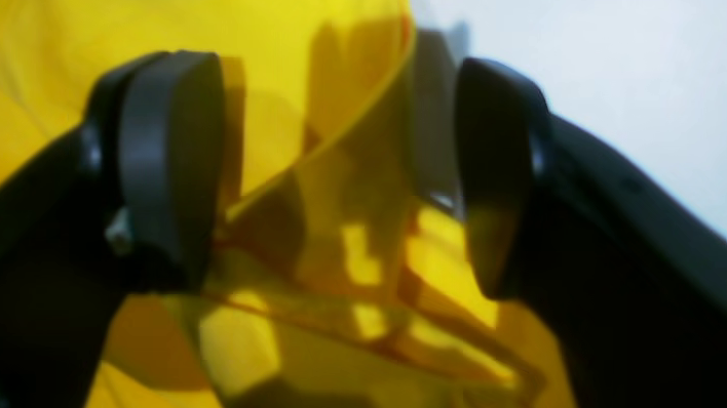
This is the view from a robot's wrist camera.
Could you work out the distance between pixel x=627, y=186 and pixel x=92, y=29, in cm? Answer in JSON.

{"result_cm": 12.7}

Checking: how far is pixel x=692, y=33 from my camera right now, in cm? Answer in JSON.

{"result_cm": 11.4}

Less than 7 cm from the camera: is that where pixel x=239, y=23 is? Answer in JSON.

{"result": false}

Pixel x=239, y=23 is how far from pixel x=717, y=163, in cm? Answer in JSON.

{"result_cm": 11.1}

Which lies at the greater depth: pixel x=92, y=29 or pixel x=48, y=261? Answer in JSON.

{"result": "pixel x=92, y=29"}

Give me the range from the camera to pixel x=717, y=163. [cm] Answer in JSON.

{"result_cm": 11.9}

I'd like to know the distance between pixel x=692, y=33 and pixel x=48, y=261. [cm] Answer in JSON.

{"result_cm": 12.3}

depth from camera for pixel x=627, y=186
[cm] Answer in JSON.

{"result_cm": 7.6}

